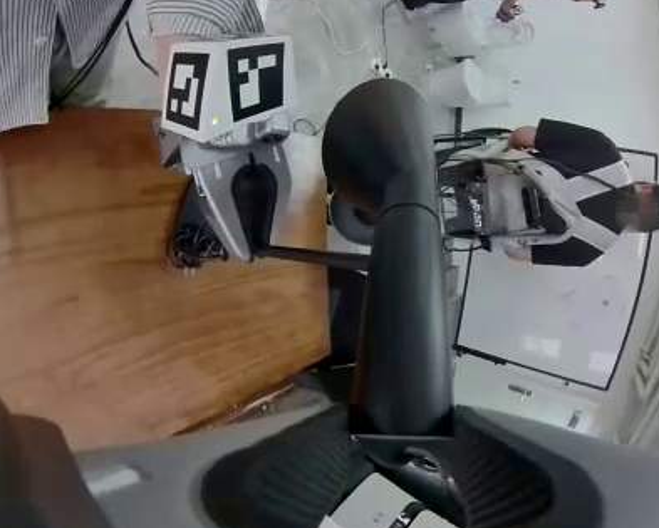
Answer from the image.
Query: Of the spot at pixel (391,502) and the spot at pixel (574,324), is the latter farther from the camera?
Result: no
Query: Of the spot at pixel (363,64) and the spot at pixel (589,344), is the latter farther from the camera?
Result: no
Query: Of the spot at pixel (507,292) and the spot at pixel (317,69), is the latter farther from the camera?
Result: yes
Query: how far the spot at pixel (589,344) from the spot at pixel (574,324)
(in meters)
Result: 0.14 meters
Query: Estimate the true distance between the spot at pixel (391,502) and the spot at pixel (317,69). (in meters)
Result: 2.75 meters
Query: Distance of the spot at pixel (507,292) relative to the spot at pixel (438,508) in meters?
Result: 1.60 meters
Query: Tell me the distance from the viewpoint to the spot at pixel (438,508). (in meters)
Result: 1.21 meters
